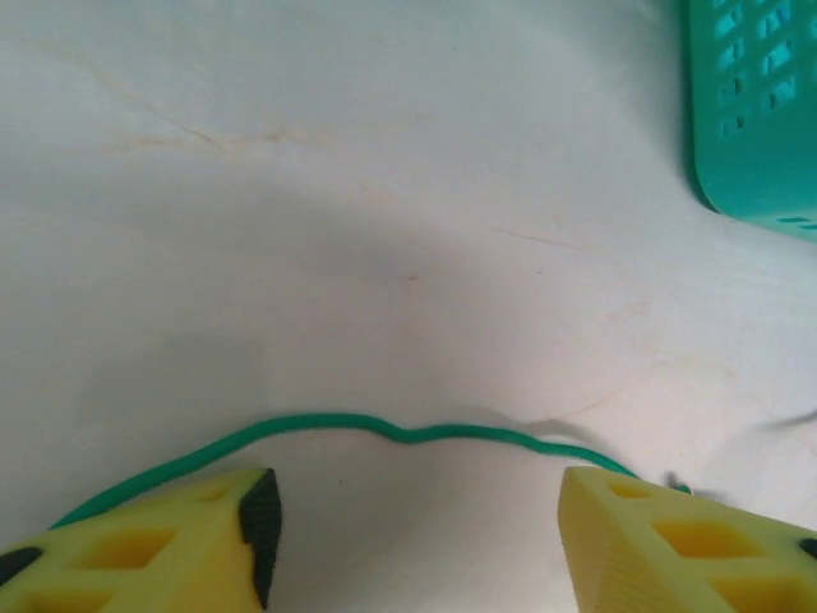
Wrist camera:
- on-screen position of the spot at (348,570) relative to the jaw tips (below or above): Below.
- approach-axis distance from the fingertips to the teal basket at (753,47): 8 centimetres.
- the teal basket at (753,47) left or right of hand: Right.
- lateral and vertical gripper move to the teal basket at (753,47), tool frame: Right by 9 centimetres / up by 8 centimetres.
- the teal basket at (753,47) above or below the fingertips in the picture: Above.
